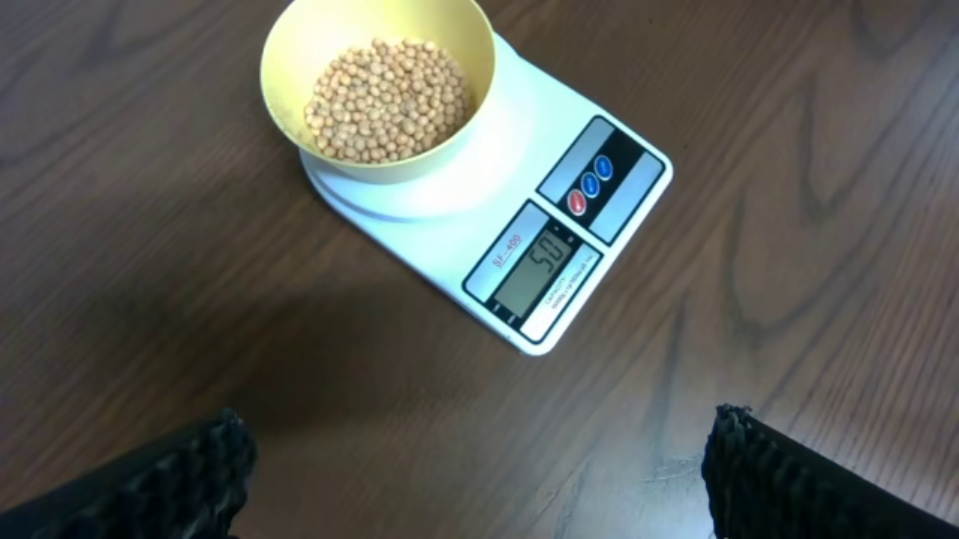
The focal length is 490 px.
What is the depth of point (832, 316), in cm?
28.8
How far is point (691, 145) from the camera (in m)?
0.321
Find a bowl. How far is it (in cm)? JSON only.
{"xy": [379, 87], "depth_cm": 28.0}
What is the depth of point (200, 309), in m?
0.287
